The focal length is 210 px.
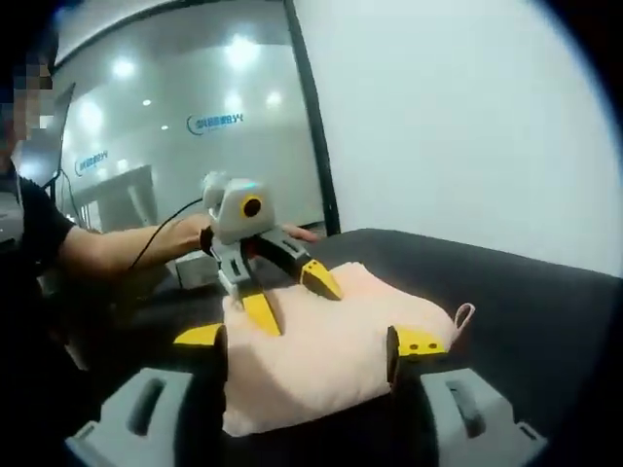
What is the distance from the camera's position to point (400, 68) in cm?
37.8

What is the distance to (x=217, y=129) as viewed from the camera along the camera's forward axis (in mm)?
715

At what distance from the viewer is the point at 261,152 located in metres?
0.811

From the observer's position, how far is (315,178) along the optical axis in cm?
92.7

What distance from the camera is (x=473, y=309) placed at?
0.561 ft

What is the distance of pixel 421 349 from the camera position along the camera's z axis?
72 mm

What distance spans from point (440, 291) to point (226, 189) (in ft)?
0.993

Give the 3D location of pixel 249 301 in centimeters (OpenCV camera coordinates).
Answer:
(-6.4, 7.1, 19.8)

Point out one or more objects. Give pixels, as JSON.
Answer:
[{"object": "towel", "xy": [331, 350]}, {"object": "glass partition", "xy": [195, 107]}]

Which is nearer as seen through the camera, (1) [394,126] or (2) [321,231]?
(1) [394,126]

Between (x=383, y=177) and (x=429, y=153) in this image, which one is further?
(x=383, y=177)

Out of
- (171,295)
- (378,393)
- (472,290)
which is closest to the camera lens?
(378,393)

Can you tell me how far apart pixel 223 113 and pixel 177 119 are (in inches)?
8.18

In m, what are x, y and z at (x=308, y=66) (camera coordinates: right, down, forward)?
(-0.014, -0.823, 0.766)

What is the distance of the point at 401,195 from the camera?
1.786 feet

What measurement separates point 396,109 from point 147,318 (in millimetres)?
760

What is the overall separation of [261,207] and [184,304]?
259 millimetres

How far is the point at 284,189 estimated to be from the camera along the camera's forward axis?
2.896ft
